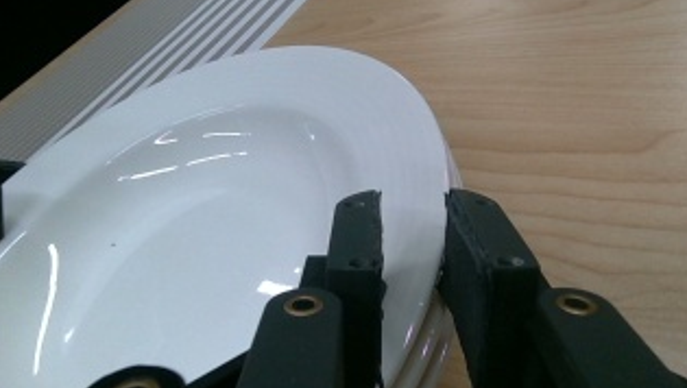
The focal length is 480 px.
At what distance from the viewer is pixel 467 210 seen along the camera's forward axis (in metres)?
0.091

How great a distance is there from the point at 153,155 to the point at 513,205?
15.5 centimetres

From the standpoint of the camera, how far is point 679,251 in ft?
0.447

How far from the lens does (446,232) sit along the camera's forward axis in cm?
9.2

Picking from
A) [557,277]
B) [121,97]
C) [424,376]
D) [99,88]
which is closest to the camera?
[424,376]

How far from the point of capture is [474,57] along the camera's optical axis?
24.5 centimetres

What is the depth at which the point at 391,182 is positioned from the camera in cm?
11.9

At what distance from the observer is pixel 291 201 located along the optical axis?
0.185 metres

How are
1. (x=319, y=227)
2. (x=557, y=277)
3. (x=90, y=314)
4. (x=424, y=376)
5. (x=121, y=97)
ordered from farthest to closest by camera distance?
(x=121, y=97) > (x=90, y=314) > (x=319, y=227) > (x=557, y=277) > (x=424, y=376)

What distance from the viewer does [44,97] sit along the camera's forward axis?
47.5 cm

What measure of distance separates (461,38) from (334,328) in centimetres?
23.4

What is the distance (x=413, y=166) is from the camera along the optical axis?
118 mm

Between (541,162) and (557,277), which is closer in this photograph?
(557,277)

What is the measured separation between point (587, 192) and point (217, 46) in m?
0.319

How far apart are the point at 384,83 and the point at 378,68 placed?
1.0cm

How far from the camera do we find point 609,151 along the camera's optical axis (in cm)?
17.1

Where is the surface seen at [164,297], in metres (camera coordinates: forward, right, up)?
(0.187, -0.069, -0.040)

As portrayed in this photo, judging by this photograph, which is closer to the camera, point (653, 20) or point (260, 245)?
point (260, 245)

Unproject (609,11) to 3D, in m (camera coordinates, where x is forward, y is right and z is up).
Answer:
(0.227, 0.132, 0.090)

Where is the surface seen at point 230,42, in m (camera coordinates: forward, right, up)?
(0.389, -0.090, 0.122)

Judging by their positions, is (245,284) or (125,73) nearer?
(245,284)

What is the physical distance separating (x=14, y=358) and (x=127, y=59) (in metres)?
0.339

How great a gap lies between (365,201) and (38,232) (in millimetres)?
172
